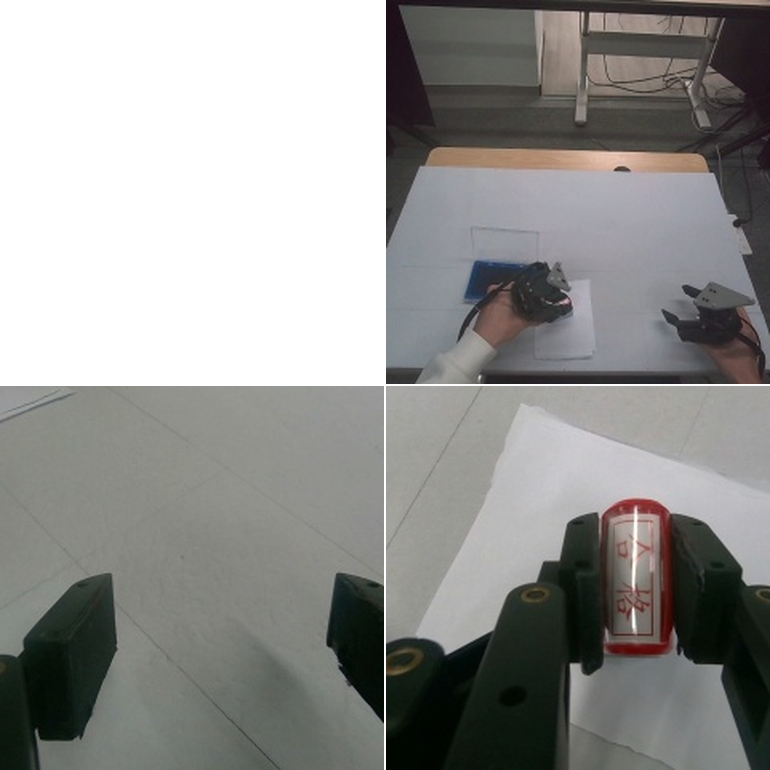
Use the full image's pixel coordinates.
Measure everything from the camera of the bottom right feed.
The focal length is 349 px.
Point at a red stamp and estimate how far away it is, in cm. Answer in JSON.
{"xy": [636, 578], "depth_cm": 10.4}
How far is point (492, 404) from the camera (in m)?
0.149
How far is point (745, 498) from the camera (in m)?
0.143
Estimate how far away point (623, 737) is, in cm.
12.6
